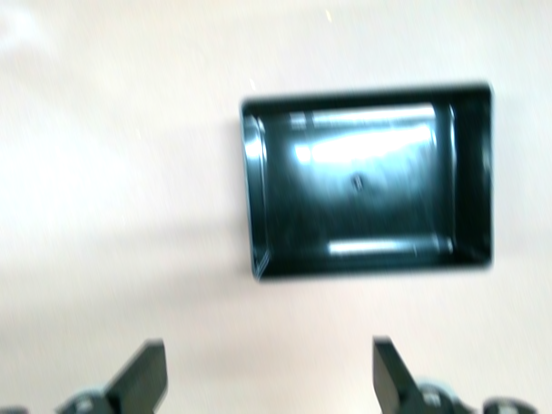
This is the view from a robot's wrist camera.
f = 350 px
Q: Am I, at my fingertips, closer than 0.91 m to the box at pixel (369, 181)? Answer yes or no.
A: yes
